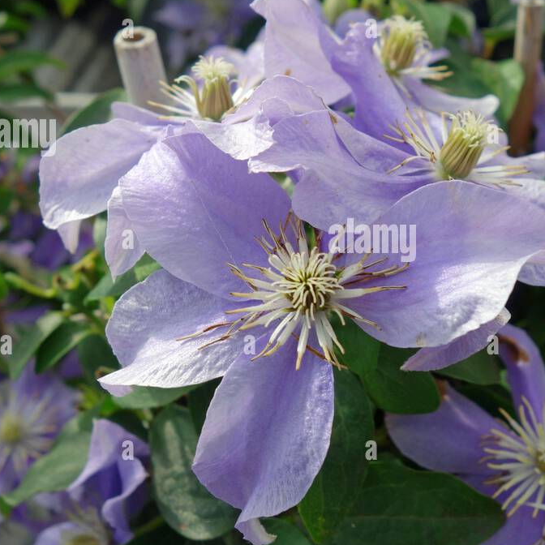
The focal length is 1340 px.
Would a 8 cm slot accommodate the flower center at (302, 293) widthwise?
Yes
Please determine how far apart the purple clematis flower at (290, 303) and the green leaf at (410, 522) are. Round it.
8 cm
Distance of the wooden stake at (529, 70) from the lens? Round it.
45 cm
